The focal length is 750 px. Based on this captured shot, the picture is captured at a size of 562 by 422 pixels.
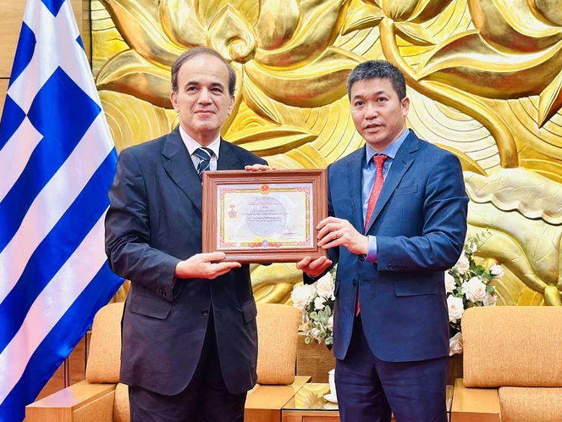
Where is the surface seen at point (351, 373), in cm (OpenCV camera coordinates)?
(22, 50, 233)

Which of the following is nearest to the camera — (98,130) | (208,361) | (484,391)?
(208,361)

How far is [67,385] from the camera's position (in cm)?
390

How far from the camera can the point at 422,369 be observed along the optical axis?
2.24 m

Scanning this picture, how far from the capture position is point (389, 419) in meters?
2.39

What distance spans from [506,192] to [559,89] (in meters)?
0.56

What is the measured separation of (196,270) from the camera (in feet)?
6.65

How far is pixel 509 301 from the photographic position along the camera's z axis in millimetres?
3690

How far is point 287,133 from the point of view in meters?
3.93

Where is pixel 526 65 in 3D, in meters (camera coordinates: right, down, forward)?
(1.19, -0.71, 3.65)

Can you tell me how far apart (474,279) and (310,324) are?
765 mm

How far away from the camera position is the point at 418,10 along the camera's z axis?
12.4ft

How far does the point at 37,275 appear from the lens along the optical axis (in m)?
3.65

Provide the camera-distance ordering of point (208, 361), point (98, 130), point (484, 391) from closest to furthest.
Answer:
point (208, 361) < point (484, 391) < point (98, 130)

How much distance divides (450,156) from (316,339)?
1282 millimetres

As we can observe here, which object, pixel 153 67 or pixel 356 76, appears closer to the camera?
pixel 356 76

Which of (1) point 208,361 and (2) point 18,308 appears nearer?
(1) point 208,361

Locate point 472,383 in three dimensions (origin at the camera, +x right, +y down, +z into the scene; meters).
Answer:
(0.82, 0.74, 3.23)

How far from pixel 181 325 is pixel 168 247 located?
0.76 ft

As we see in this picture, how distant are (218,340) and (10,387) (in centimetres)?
192

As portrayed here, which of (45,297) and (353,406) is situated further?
(45,297)

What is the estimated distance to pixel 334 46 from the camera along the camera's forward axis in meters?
3.88

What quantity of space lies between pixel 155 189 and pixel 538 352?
192cm
